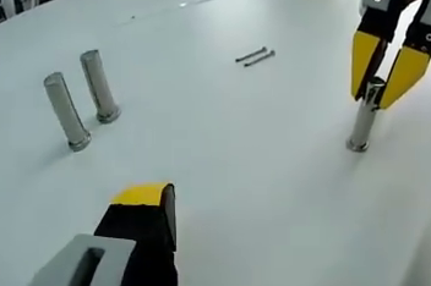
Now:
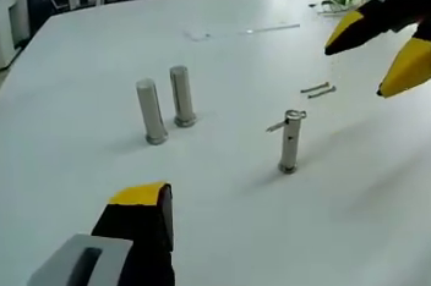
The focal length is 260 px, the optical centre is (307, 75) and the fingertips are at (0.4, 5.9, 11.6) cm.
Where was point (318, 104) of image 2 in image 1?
[257, 72]
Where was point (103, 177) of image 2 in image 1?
[32, 200]
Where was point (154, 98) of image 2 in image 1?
[65, 94]
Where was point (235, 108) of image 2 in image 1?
[163, 90]
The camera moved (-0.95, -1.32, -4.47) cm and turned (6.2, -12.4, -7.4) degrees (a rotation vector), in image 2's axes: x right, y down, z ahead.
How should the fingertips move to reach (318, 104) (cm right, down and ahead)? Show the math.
In image 1: (257, 72)
Lens distortion: small
With the camera's turn undone = (257, 72) rotated by (-6.2, 12.4, 7.4) degrees = (313, 97)
Shift in y = 97 - 104 = -7 px, too small to triangulate
Depth by eye ~ 34.3 cm
Right of the camera = (x - centre x) * depth / focal length = (318 - 307) * 34.3 / 260 = 1.5 cm
Down from the camera = (y - centre y) * depth / focal length = (104 - 75) * 34.3 / 260 = 3.8 cm
From the fingertips = (right, down, depth) - fingertips = (1.5, 3.8, 34.3) - (0.4, 5.9, 11.6) = (1.1, -2.1, 22.7) cm
Is that point where the fingertips would close? no
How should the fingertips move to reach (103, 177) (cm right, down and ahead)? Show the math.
In image 1: (32, 200)
Lens distortion: too large to triangulate
Depth by eye ~ 16.9 cm
Right of the camera ~ -18.7 cm
Down from the camera ~ 9.4 cm
From the fingertips = (right, down, depth) - fingertips = (-18.7, 9.4, 16.9) - (0.4, 5.9, 11.6) = (-19.1, 3.5, 5.3) cm
Is that point where the fingertips would close? no
